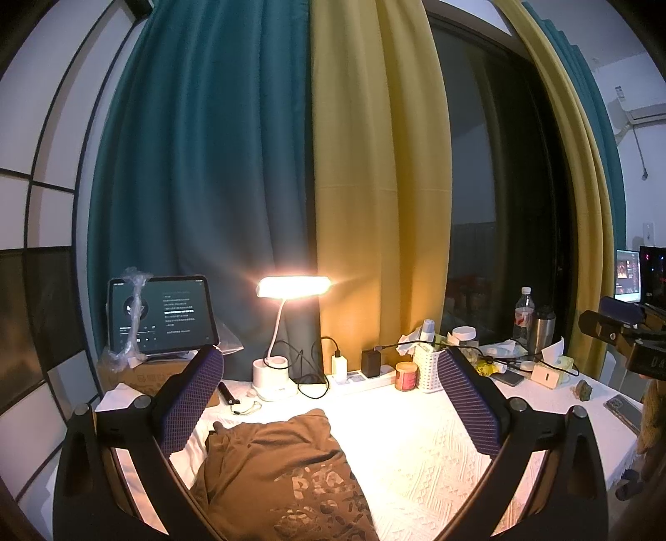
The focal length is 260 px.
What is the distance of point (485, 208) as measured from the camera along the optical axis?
1022 millimetres

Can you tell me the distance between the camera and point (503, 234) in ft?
3.299

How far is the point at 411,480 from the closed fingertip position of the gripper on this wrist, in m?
0.352

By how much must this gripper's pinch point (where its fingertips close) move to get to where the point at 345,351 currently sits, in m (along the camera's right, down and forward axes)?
(0.038, 0.161, 0.507)

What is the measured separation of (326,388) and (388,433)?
229 mm

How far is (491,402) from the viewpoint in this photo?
0.219 ft

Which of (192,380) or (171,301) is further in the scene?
(171,301)

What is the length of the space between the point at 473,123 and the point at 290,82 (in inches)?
37.08

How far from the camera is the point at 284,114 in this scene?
1.620 ft

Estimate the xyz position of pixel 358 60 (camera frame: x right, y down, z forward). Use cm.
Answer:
(6.6, -51.5, 45.1)

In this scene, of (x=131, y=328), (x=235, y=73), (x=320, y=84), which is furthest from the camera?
(x=320, y=84)

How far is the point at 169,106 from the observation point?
0.456 m

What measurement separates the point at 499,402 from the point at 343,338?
578 millimetres

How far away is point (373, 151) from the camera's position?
50.7 cm

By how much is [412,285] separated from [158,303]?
0.598m

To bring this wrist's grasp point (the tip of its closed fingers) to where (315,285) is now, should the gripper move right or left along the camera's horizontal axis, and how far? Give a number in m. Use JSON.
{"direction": "left", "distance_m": 0.030}

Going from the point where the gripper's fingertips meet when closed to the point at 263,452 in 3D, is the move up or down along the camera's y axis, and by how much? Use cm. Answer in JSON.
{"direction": "down", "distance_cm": 26.0}

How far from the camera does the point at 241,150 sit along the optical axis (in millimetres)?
479

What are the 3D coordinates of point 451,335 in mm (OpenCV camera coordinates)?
(309, 155, 592)

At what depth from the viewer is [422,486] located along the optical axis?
273 millimetres

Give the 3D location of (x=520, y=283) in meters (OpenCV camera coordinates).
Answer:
(0.880, 0.037, 0.951)

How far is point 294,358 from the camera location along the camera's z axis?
634 mm

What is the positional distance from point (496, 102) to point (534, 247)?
0.763 m

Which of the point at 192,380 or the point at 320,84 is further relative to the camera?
the point at 320,84

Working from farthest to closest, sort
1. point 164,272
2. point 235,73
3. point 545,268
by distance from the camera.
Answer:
point 545,268 → point 164,272 → point 235,73

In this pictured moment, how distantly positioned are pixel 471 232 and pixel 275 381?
94.9 centimetres

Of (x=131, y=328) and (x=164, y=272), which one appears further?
(x=164, y=272)
